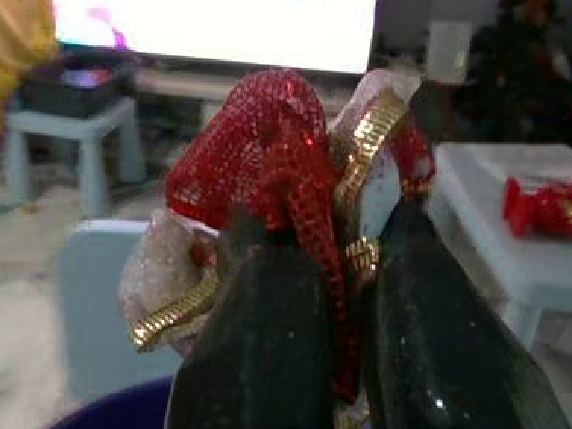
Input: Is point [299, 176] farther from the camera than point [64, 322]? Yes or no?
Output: No
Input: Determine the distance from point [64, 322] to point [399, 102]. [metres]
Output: 0.545
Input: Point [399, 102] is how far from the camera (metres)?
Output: 0.086
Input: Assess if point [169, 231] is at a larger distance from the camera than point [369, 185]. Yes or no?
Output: Yes
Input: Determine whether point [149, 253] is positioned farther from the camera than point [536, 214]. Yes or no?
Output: No
